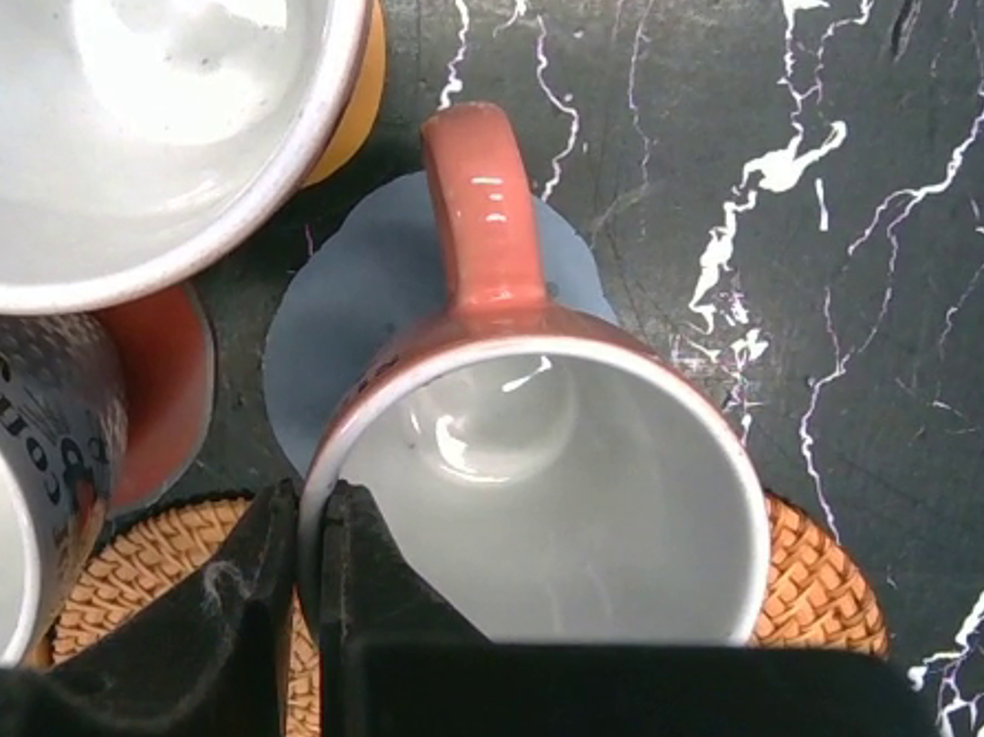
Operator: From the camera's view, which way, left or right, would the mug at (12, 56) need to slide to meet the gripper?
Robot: Right.
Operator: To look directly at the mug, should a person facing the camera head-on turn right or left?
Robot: Right.
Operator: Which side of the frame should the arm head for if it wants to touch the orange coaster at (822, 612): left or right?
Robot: Right.
